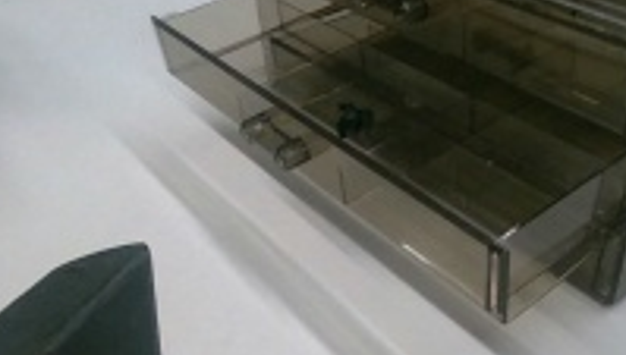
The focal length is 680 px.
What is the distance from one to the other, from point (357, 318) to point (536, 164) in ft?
0.288

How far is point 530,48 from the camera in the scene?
22.9 centimetres

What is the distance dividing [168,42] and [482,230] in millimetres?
200

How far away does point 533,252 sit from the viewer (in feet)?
0.639

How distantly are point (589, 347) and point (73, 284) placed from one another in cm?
19.7

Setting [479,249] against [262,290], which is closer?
[479,249]

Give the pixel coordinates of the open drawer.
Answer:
[385,161]

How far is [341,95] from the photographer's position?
1.087 feet

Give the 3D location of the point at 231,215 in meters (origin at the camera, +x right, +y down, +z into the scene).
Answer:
(-0.036, 0.018, 0.311)

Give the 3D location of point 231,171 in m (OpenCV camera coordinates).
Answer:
(-0.039, -0.002, 0.341)

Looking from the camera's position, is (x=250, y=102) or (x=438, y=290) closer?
(x=438, y=290)

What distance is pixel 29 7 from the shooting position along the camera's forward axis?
0.548 meters

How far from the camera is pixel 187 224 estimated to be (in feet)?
1.014

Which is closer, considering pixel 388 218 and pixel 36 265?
pixel 388 218

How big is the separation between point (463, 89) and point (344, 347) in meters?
0.109

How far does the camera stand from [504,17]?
23.3 cm

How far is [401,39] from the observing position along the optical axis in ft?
0.934

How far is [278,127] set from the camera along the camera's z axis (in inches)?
10.28
